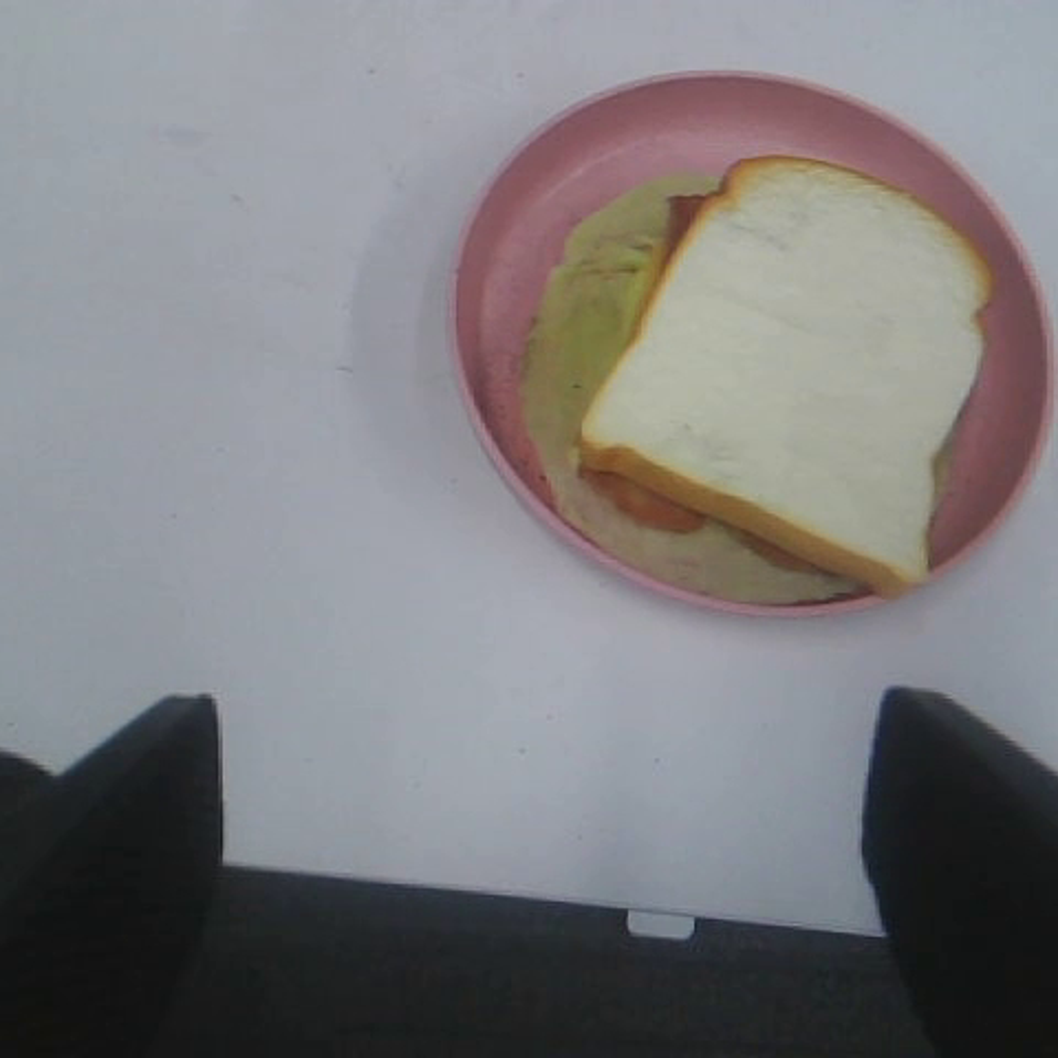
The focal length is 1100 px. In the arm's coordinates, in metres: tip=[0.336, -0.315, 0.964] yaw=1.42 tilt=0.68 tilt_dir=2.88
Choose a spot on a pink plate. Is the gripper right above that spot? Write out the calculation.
Pink plate: pixel (503, 331)
Going straight down, the gripper lands at: (459, 821)
Offset right in the image ≈ 0.012 m
Offset up in the image ≈ 0.167 m
Image right, in the arm's axes = (cos(yaw), sin(yaw)) = (cos(1.42), sin(1.42)) = (0.150, 0.989)
Image up, in the arm's axes = (-sin(yaw), cos(yaw)) = (-0.989, 0.150)
Move = offset right · image right + offset up · image up = 0.012 · (0.150, 0.989) + 0.167 · (-0.989, 0.150) = (-0.163, 0.037) m
Goal = tip + move = (0.336, -0.315) + (-0.163, 0.037) = (0.173, -0.278) m
Distance to move = √((-0.163)² + 0.037²) = 0.167 m
Lined up (within 0.02 m)? 0.167 ≥ 0.02, so no
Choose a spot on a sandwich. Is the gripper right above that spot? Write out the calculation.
Sandwich: pixel (792, 364)
Going straight down, the gripper lands at: (459, 821)
Offset right in the image ≈ 0.099 m
Offset up in the image ≈ 0.135 m
Image right, in the arm's axes = (cos(yaw), sin(yaw)) = (cos(1.42), sin(1.42)) = (0.150, 0.989)
Image up, in the arm's axes = (-sin(yaw), cos(yaw)) = (-0.989, 0.150)
Move = offset right · image right + offset up · image up = 0.099 · (0.150, 0.989) + 0.135 · (-0.989, 0.150) = (-0.119, 0.118) m
Goal = tip + move = (0.336, -0.315) + (-0.119, 0.118) = (0.217, -0.197) m
Distance to move = √((-0.119)² + 0.118²) = 0.168 m
Lined up (within 0.02 m)? 0.168 ≥ 0.02, so no
